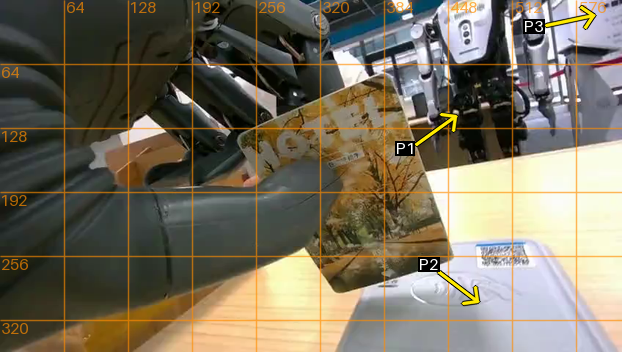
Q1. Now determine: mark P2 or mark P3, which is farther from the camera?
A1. Mark P3 is more distant.

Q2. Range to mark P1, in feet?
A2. 5.6 ft or so.

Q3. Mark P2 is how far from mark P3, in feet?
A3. Best guess: 14.8 ft.

